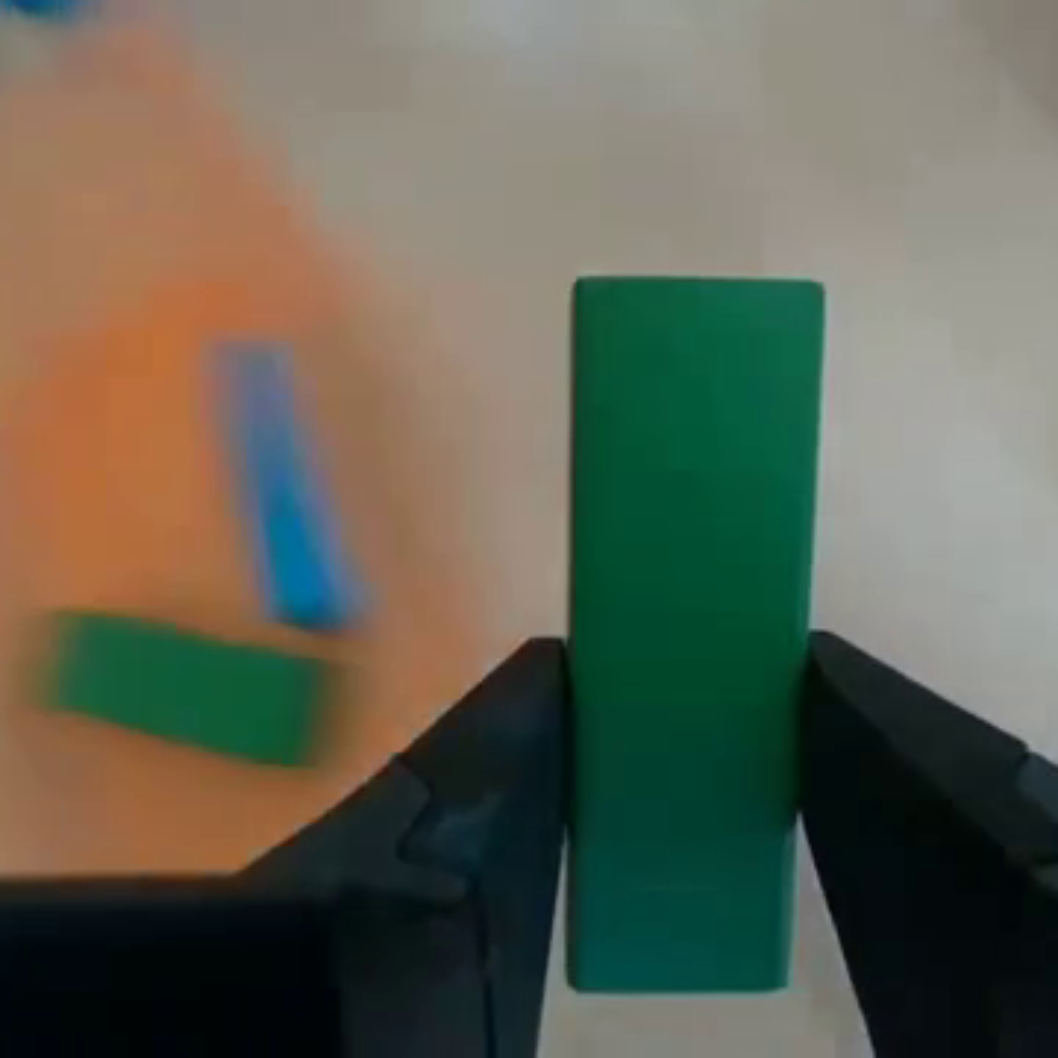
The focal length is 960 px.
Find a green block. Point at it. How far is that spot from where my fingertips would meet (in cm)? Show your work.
Where the fingertips would meet: pixel (662, 685), depth: about 10.9 cm
Green block: pixel (697, 348), depth: about 9.2 cm
Ahead = object depth - fingertip depth = 9.2 - 10.9 = -1.7 cm
Right of the fingertips: about 0.2 cm
Down from the fingertips: about -3.5 cm
Straight-line distance = sqrt(ahead^2 + right^2 + down^2) = sqrt((-1.7)^2 + 0.2^2 + (-3.5)^2) = 3.9 cm
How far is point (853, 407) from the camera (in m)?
0.209
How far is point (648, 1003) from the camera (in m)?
0.195
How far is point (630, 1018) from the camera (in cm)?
19.6
